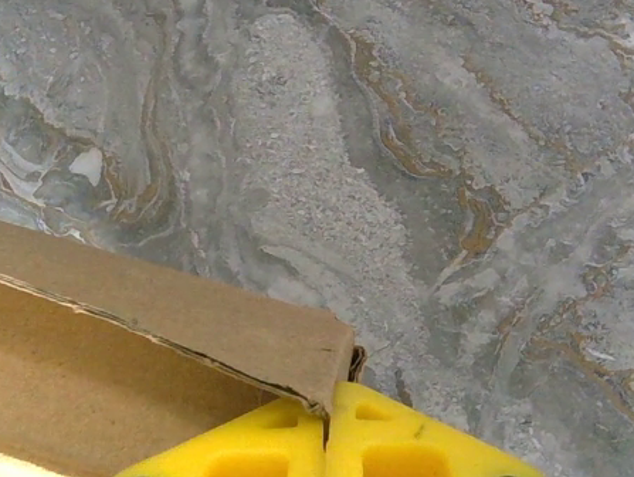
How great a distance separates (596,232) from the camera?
223mm

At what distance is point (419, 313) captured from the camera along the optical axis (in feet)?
0.762

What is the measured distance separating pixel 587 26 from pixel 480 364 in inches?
6.24

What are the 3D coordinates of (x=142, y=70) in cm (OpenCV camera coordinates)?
(-9.5, -9.2, 29.6)

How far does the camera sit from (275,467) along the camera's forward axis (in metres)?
0.073

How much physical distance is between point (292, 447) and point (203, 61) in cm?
25.4

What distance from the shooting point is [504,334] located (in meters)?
0.222

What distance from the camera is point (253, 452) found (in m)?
0.073

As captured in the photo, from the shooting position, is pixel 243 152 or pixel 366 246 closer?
pixel 366 246

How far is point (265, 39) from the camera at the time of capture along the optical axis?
0.283 metres

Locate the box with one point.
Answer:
(47, 349)

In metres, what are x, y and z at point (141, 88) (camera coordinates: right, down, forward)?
(-0.095, -0.081, 0.294)

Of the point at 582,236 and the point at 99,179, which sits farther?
the point at 99,179

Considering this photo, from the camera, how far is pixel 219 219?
0.867ft

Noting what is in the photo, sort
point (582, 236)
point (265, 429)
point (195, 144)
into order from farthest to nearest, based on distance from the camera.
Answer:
point (195, 144) → point (582, 236) → point (265, 429)

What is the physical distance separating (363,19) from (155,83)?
0.115 m

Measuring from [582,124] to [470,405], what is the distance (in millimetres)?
127

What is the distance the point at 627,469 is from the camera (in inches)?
7.95
